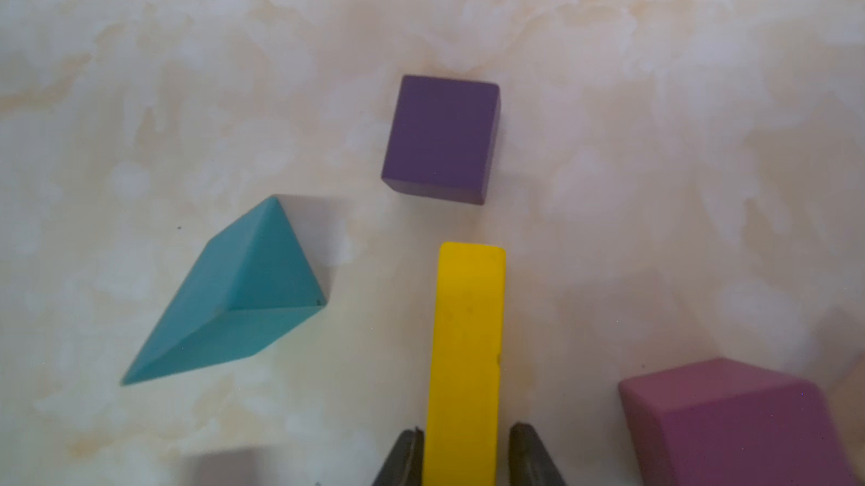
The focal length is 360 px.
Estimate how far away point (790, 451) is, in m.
0.07
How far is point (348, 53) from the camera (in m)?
0.13
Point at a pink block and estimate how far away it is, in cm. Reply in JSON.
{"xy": [749, 453], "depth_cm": 6.8}
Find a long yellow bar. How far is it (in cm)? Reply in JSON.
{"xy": [466, 368], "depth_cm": 8.5}
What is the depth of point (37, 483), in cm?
12.1
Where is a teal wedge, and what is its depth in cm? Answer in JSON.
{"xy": [240, 295], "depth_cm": 8.7}
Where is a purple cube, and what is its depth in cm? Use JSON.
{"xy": [441, 140], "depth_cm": 10.3}
